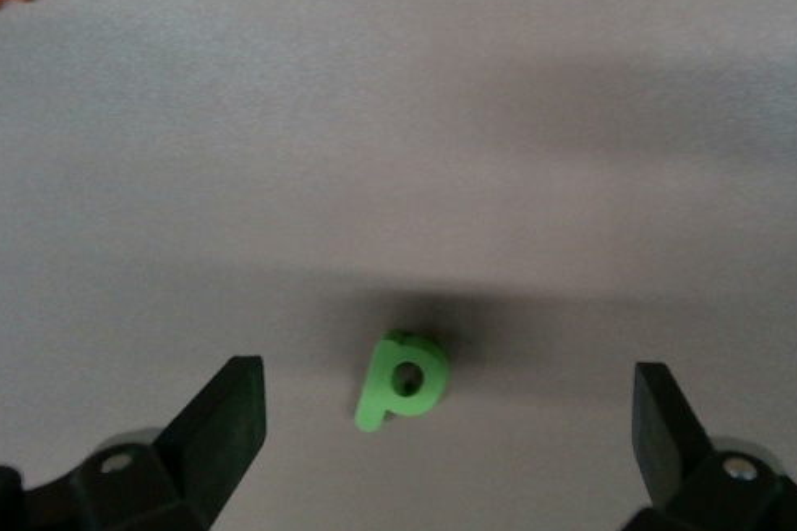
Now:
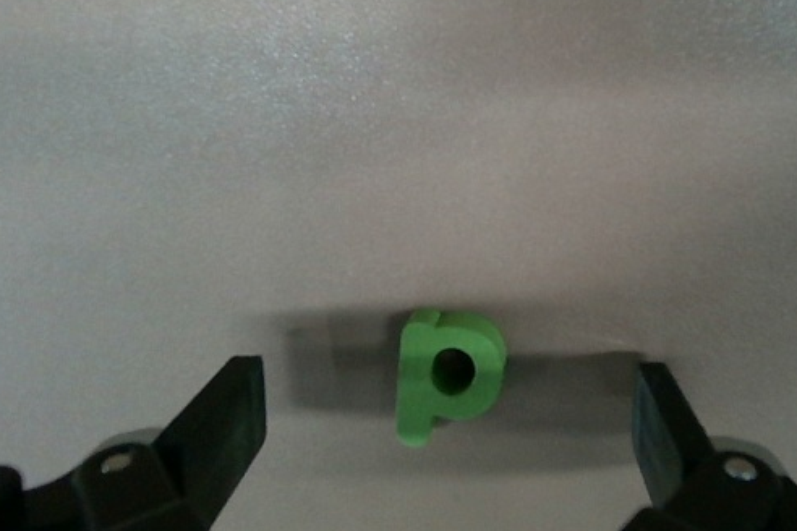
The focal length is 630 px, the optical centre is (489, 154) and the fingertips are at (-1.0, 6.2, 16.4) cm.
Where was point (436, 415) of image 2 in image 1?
[388, 410]
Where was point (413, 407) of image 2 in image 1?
[372, 401]
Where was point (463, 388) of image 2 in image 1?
[413, 392]
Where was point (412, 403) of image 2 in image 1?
[372, 399]
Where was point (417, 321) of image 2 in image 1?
[386, 339]
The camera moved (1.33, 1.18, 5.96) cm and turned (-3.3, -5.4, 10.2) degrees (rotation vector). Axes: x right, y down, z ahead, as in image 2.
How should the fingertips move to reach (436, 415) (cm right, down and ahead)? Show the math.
Same point in image 1: (388, 410)
Lens distortion: small
Corrected for the turn = (388, 410) rotated by (3.3, 5.4, -10.2) degrees = (492, 375)
Shift in x = 492 - 436 = 56 px
Pixels from centre = 492 - 489 = 3 px
Depth = (focal length · move right - pixels from centre · move ahead) / shift = (630 · 1.33 - 3 · 5.96) / 56 = (837.9 - 17.88) / 56 = 820.02 / 56 = 14.6 cm
Right of the camera = (x - centre x) · depth / focal length = (436 - 489) · 14.6 / 630 = -1.2 cm
Down from the camera = (y - centre y) · depth / focal length = (415 - 154) · 14.6 / 630 = 6.0 cm
From the fingertips = (right, down, depth) - fingertips = (-1.2, 6.0, 14.6) - (-1.0, 6.2, 16.4) = (-0.2, -0.2, -1.8) cm
Between the fingers? yes
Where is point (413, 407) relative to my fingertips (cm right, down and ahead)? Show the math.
Same point in image 1: (372, 401)
Lens distortion: small
Corrected for the turn = (372, 401) rotated by (3.3, 5.4, -10.2) degrees = (475, 369)
Shift in x = 475 - 413 = 62 px
Pixels from centre = 475 - 489 = -14 px
Depth = (focal length · move right - pixels from centre · move ahead) / shift = (630 · 1.33 - (-14) · 5.96) / 62 = (837.9 - (-83.44)) / 62 = 921.34 / 62 = 14.9 cm
Right of the camera = (x - centre x) · depth / focal length = (413 - 489) · 14.9 / 630 = -1.8 cm
Down from the camera = (y - centre y) · depth / focal length = (407 - 154) · 14.9 / 630 = 6.0 cm
From the fingertips = (right, down, depth) - fingertips = (-1.8, 6.0, 14.9) - (-1.0, 6.2, 16.4) = (-0.8, -0.2, -1.5) cm
Between the fingers? yes
